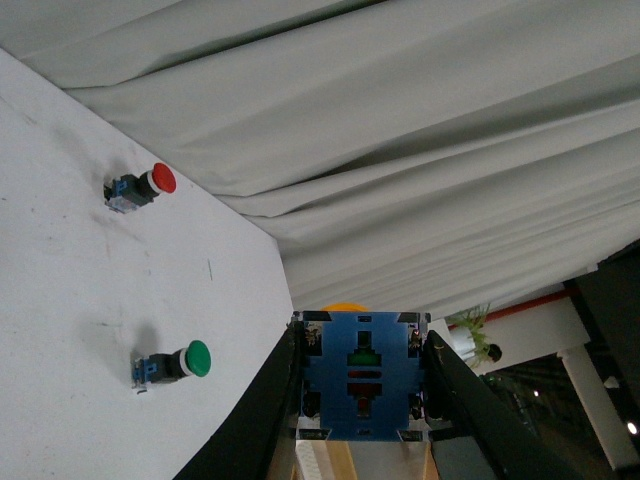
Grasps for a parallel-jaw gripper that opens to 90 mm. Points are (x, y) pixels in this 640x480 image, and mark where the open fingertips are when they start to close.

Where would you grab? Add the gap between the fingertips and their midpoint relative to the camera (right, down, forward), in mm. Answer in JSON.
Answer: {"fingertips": [[168, 338], [181, 394]], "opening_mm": 54, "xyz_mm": [-137, 114, 375]}

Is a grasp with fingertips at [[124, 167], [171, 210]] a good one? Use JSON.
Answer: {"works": true}

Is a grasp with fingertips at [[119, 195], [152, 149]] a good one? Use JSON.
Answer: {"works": false, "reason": "slips"}

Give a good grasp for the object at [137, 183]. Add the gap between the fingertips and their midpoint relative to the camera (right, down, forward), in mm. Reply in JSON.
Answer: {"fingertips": [[139, 156], [158, 207]], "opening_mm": 54, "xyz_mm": [-174, -64, 406]}

